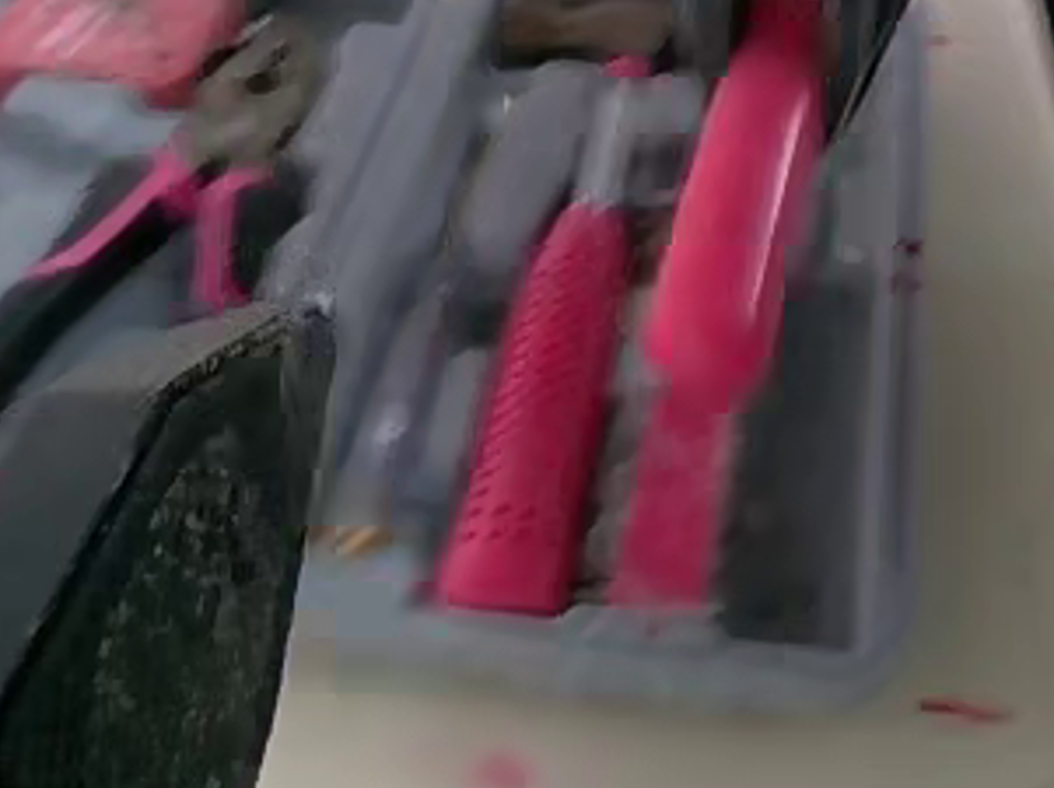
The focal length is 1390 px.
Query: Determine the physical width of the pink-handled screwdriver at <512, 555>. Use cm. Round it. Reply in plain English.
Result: It measures about 2 cm.
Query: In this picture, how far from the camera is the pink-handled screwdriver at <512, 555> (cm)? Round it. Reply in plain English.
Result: I'd estimate 23 cm.
